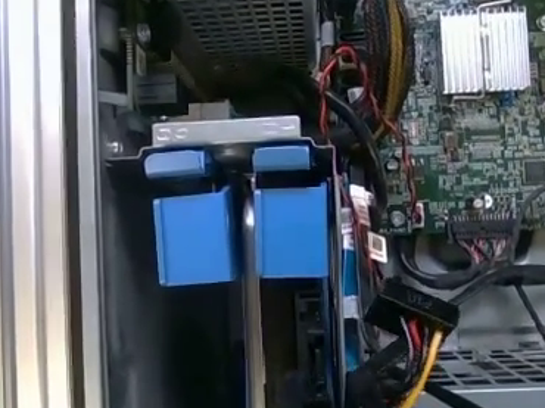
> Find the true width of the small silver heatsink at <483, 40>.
approx. 45 millimeters
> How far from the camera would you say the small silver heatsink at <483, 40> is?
approx. 300 millimeters
